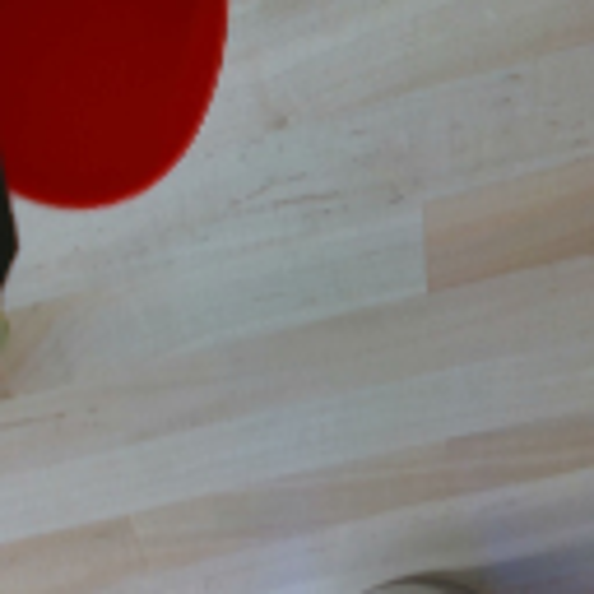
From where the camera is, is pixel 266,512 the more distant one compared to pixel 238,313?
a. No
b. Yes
b. Yes
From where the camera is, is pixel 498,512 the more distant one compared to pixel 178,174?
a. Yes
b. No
a. Yes
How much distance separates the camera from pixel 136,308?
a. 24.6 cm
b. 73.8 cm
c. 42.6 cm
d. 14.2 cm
a. 24.6 cm
